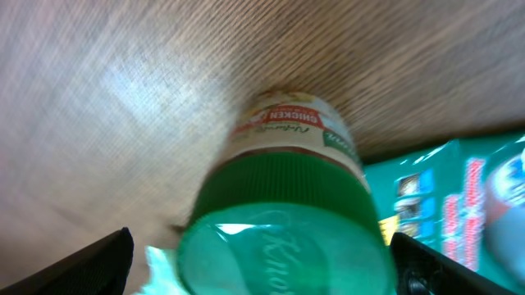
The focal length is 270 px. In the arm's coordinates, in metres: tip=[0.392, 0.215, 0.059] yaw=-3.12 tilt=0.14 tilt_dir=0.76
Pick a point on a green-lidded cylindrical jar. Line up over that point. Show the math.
Green-lidded cylindrical jar: pixel (281, 238)
Where the gripper would land: (273, 145)
Offset right in the image ≈ 0.008 m
Offset up in the image ≈ 0.025 m, ignoring height (the point only appears below the landing spot because of the viewpoint)
Image right, in the arm's axes = (cos(yaw), sin(yaw)) = (cos(-3.12), sin(-3.12)) = (-1.000, -0.022)
Image up, in the arm's axes = (-sin(yaw), cos(yaw)) = (0.022, -1.000)
Move = offset right × image right + offset up × image up = 0.008 × (-1.000, -0.022) + 0.025 × (0.022, -1.000) = (-0.007, -0.025) m
Goal = tip + move = (0.392, 0.215) + (-0.007, -0.025) = (0.385, 0.190) m
Distance to move = √((-0.007)² + (-0.025)²) = 0.026 m
Lined up to begin with (within 0.02 m)? 0.026 ≥ 0.02, so no
